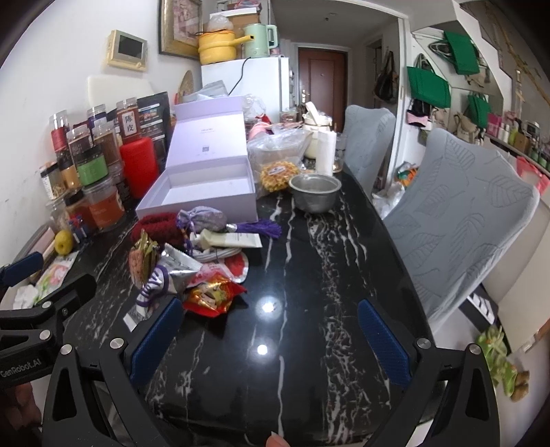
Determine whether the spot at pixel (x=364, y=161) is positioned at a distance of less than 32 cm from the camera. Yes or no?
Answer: no
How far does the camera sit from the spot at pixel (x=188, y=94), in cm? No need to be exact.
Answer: It's 74 cm away.
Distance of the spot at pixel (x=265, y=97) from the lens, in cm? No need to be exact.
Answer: 101 cm from the camera.
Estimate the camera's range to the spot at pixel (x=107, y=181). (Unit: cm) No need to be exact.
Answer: Roughly 33 cm from the viewpoint.
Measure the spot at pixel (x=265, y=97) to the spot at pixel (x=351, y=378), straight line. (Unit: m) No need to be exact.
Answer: Around 1.25 m, point to point.
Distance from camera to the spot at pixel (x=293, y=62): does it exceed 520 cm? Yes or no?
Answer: no
